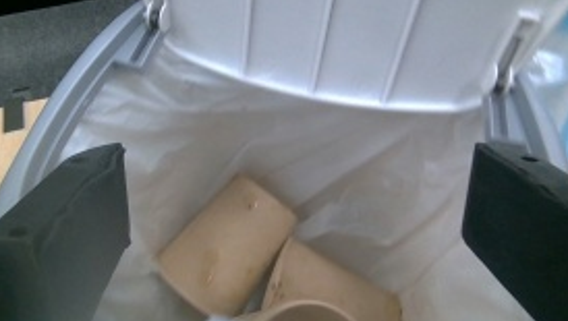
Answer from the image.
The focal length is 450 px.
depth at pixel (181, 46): 21 centimetres
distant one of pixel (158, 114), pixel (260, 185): pixel (260, 185)
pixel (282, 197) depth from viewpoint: 32 centimetres
